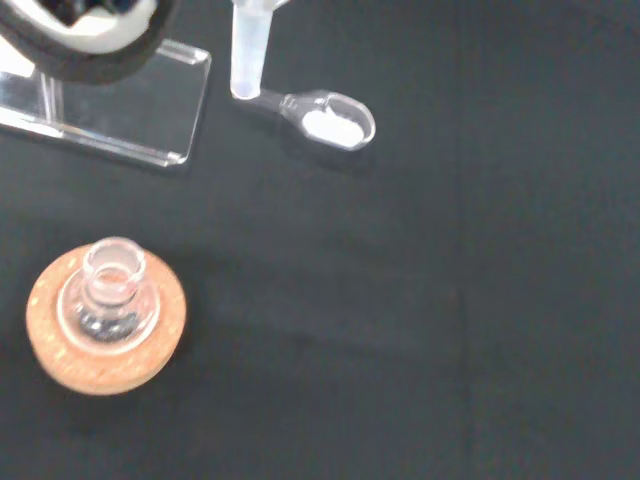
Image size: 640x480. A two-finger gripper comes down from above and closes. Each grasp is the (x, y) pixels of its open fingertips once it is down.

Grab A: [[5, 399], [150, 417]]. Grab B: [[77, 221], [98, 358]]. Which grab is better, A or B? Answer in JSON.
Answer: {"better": "B", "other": "slips"}

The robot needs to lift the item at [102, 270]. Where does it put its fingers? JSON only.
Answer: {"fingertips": [[41, 256], [185, 278]]}

